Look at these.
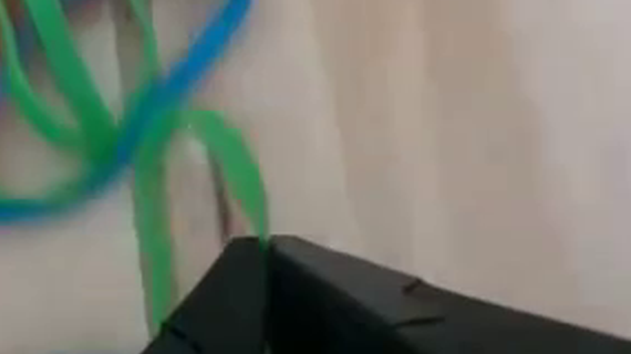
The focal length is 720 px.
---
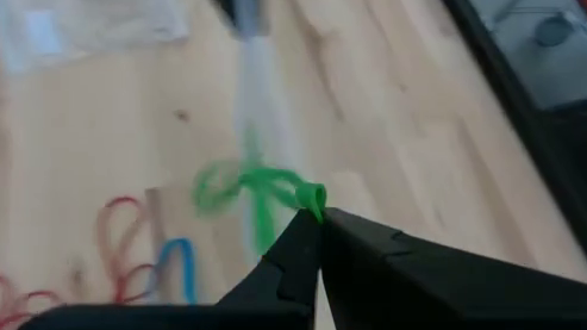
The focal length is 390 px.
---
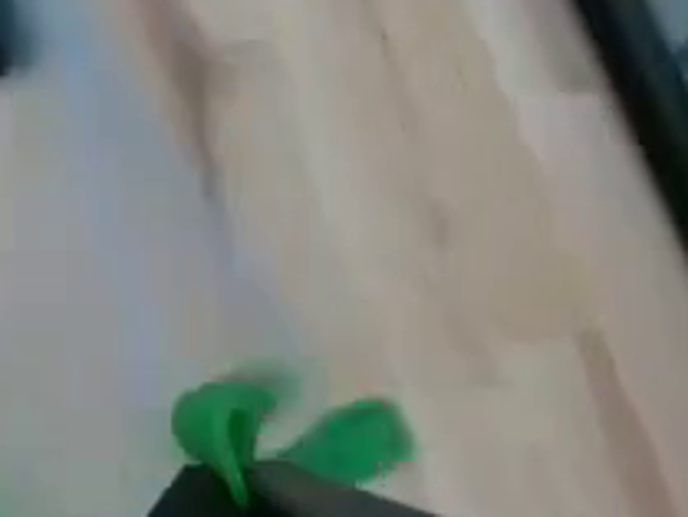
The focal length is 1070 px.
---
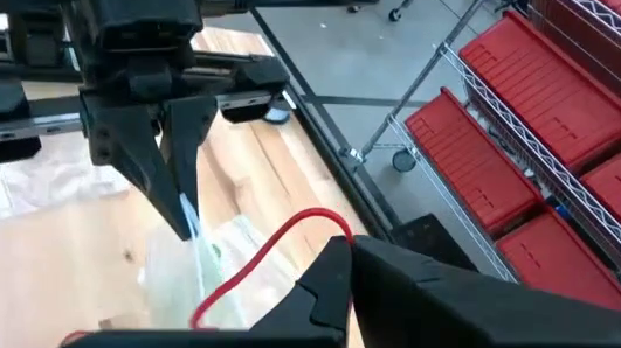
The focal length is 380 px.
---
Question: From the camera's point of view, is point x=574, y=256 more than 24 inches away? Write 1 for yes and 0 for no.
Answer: 1

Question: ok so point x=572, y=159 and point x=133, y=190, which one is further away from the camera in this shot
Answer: Point x=572, y=159.

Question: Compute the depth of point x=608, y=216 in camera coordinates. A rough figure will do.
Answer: Approximately 38 inches.

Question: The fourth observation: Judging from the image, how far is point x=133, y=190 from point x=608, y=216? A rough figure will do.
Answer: My estimate is 44 inches.

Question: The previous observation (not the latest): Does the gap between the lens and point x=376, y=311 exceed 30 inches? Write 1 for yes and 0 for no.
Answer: 0

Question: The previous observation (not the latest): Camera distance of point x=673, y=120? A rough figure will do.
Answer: Point x=673, y=120 sits about 17 inches away.

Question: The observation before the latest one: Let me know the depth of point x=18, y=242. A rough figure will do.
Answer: I'd say 12 inches.

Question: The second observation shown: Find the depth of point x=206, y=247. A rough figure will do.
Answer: 11 inches, roughly.

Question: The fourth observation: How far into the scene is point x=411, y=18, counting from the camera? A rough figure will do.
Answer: It's about 156 inches away.

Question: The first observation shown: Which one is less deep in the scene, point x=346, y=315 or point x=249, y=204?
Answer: I'd say point x=346, y=315.

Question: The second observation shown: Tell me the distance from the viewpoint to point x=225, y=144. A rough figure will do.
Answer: Maybe 13 inches.

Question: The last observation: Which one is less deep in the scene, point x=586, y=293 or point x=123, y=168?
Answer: Point x=123, y=168, by the look of it.

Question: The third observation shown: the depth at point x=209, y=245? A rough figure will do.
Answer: Around 13 inches.

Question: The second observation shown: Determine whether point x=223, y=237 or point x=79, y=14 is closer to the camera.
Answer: It looks like point x=223, y=237 is nearer.

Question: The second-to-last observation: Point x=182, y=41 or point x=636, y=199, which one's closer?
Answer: Point x=182, y=41 sits closer.

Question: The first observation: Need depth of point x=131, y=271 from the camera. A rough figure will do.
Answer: 5 inches.

